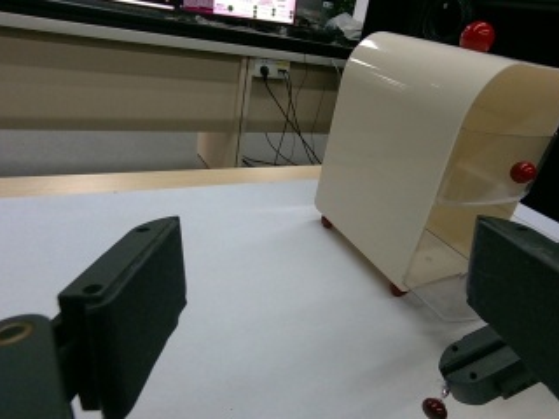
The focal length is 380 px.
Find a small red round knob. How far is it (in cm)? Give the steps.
Position in the image: (477, 34)
Opposite edges: (463, 32), (493, 39)
Size in pixels = sqrt((493 - 463)**2 + (39 - 32)**2) = 31 px
Physical size ~ 2.5 cm
Depth = focal length * physical size / size in pixels = 380 * 2.5 / 31 = 30.6 cm
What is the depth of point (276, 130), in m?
1.950
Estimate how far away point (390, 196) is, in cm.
33.5
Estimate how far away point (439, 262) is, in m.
0.333
